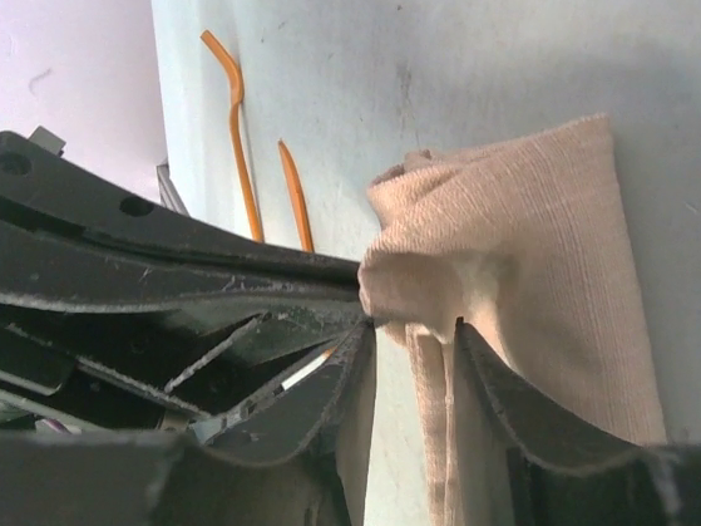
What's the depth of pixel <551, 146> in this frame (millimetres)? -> 118 millimetres
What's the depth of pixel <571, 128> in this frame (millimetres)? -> 117 millimetres
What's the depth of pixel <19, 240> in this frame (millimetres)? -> 157 millimetres
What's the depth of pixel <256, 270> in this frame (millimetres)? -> 164 millimetres
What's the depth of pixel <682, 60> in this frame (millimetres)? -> 102 millimetres
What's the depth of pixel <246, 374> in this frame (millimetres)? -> 190 millimetres
